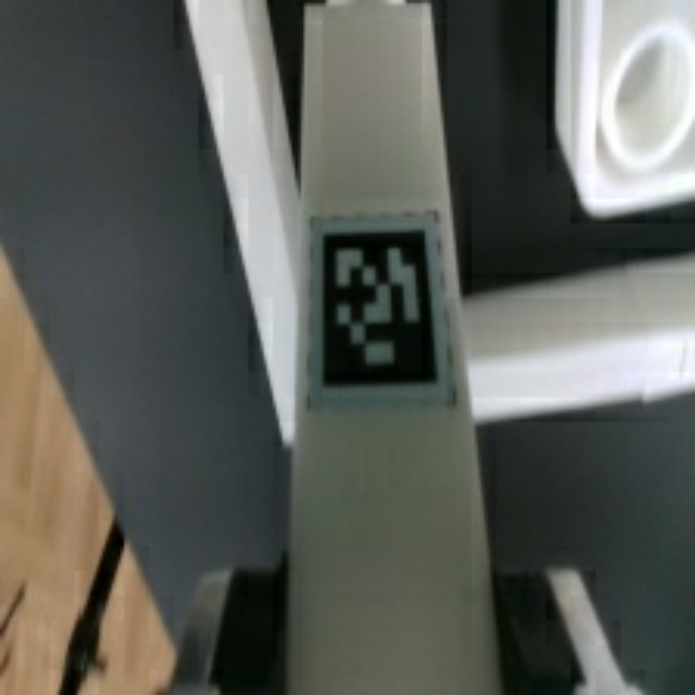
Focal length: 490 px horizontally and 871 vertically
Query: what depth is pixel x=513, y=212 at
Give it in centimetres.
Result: around 22.7 cm
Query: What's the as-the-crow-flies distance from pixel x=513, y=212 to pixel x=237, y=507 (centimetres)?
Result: around 18.9 cm
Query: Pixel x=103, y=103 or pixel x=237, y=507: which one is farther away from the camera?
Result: pixel x=237, y=507
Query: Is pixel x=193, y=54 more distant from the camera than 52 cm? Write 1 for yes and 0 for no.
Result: 0
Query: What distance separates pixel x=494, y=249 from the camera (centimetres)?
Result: around 23.4 cm
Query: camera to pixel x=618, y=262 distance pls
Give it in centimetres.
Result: around 23.2 cm
